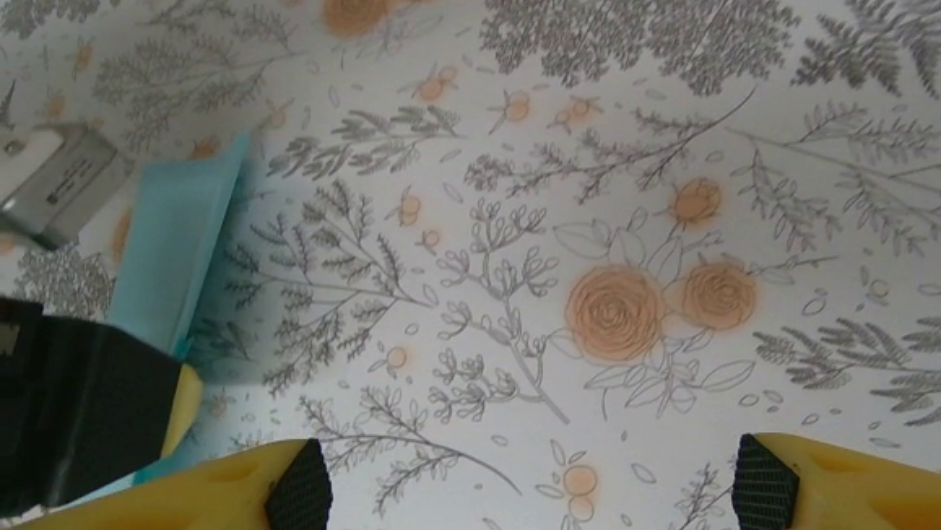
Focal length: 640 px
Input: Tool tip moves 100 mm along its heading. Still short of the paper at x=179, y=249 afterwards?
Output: Yep
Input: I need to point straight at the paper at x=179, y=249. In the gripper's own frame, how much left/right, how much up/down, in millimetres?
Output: The gripper should go 179 mm to the left and 79 mm down.
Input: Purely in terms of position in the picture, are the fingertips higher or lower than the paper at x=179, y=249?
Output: In the picture, the fingertips appear lower than the paper at x=179, y=249.
